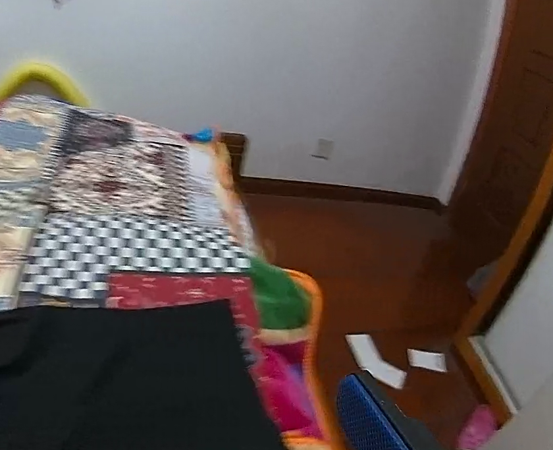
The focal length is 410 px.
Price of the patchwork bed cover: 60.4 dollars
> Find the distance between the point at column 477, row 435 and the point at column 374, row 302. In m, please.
About 0.60 m.
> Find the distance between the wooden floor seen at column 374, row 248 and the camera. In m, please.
About 1.70 m.
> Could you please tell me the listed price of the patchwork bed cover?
60.4 dollars
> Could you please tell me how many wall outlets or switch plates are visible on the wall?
One
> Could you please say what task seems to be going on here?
It seems to be handling or tidying a black cloth on a bed.
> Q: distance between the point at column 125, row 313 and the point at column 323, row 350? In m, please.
About 0.86 m.
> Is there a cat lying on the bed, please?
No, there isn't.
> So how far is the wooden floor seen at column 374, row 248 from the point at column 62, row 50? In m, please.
About 1.48 m.
